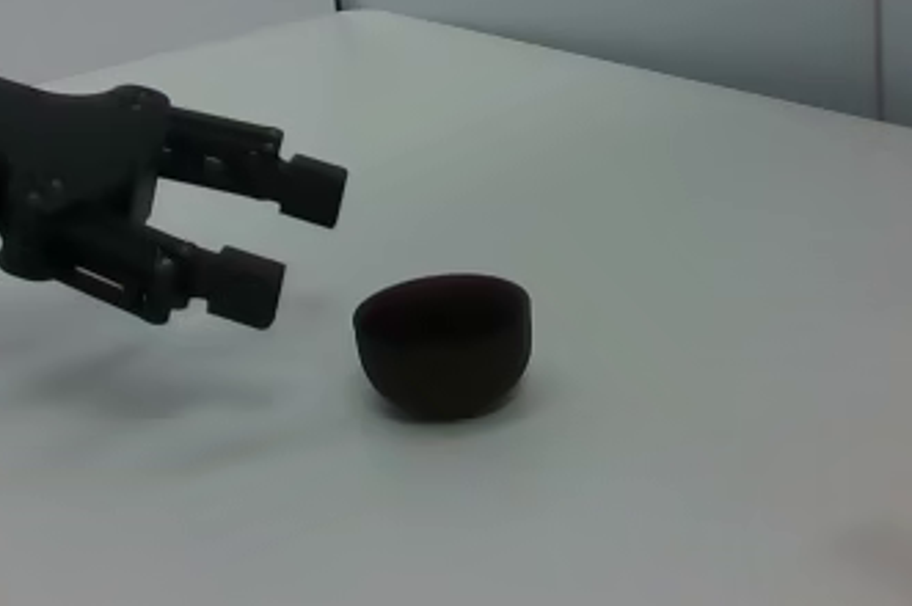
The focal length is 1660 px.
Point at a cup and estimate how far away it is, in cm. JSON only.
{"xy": [444, 342], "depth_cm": 46.0}
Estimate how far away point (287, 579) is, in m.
0.398
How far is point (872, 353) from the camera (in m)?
0.480
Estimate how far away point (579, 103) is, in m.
0.759
